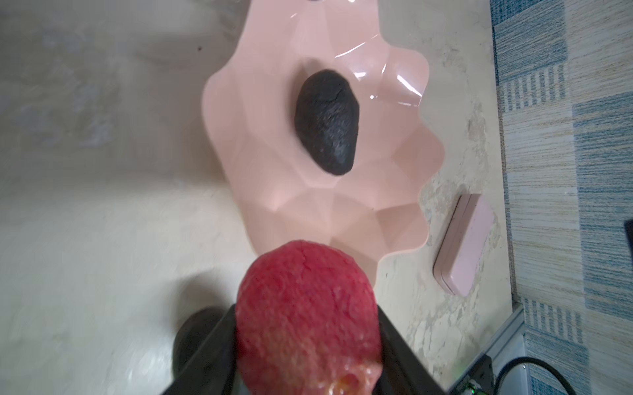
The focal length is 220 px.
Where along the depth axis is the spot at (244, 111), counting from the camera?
Around 6.8 inches
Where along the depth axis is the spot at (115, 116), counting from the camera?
Around 6.4 inches
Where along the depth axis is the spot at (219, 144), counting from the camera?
Around 5.5 inches
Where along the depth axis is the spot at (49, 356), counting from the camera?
Around 5.6 inches
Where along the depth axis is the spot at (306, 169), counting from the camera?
Around 9.2 inches
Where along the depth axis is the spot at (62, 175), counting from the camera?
Around 5.8 inches
